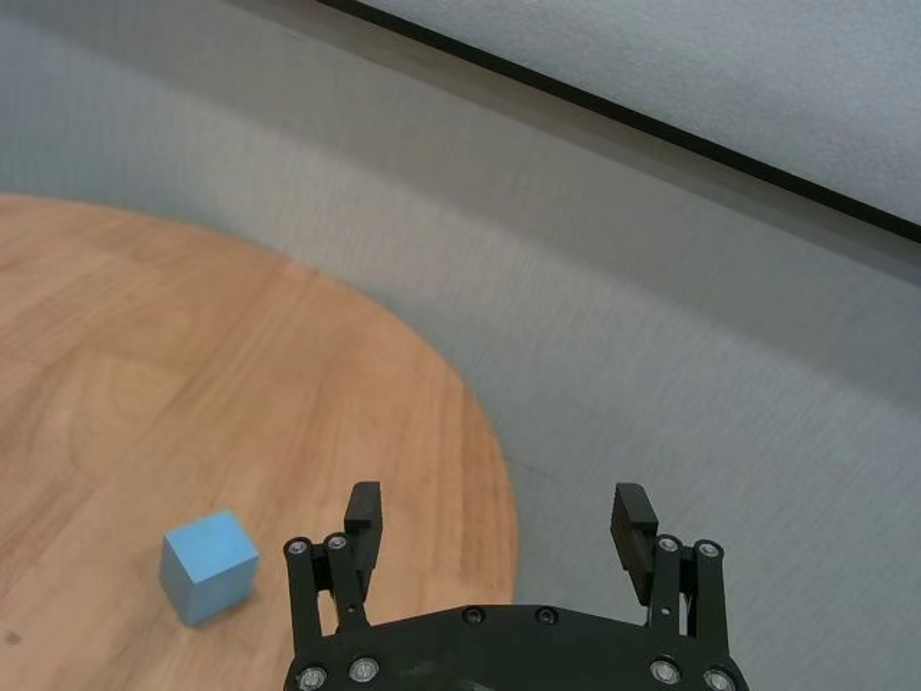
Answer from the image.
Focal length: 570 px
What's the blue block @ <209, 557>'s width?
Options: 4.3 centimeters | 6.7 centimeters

4.3 centimeters

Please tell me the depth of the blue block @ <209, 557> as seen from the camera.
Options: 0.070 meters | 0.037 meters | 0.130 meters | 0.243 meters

0.243 meters

